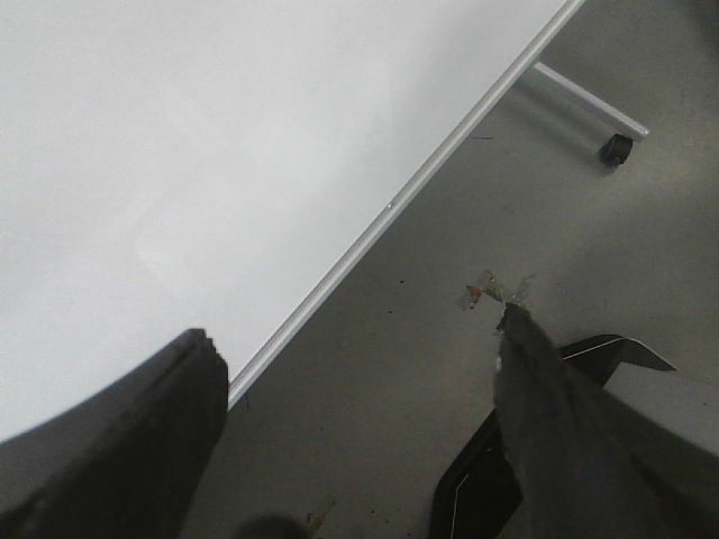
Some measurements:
- depth of the point at x=276, y=34
Roughly is fine. Tell me briefly.
- It's roughly 34 centimeters from the lens.
- depth of the point at x=139, y=418
Roughly is fine. Tell me briefly.
- It's roughly 8 centimeters from the lens.
- depth of the point at x=163, y=120
Roughly is fine. Tell me briefly.
- It's roughly 32 centimeters from the lens.
- depth of the point at x=147, y=152
Roughly is fine. Tell me briefly.
- It's roughly 32 centimeters from the lens.
- depth of the point at x=52, y=393
Roughly is fine. Tell me briefly.
- It's roughly 33 centimeters from the lens.
